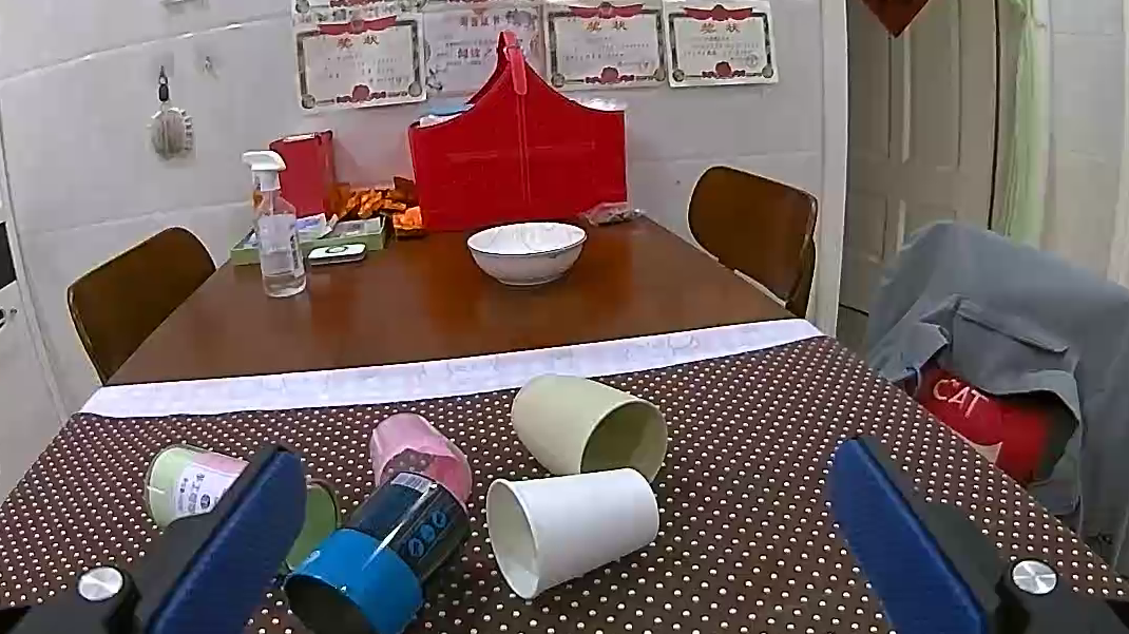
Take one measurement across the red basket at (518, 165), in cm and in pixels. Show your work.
Real span ≈ 42.7 cm
Edge pixels: (407, 139), (624, 120)
Span in the image = √((624 − 407)² + (139 − 120)²) = 218 px
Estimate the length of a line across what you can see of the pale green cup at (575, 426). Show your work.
Real span ≈ 11.7 cm
Edge pixels: (512, 423), (667, 431)
Span in the image = √((667 − 512)² + (431 − 423)²) = 155 px
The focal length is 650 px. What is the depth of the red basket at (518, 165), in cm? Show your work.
Distance from the camera = focal length × real span ÷ span in the image = 650 × 42.7 ÷ 218 = 127.3 cm
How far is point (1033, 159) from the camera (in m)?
1.828
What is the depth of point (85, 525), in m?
0.381
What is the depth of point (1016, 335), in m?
0.642
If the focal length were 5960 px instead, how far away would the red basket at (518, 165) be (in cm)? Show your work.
Distance from the camera = focal length × real span ÷ span in the image = 5960 × 42.7 ÷ 218 = 1167.4 cm
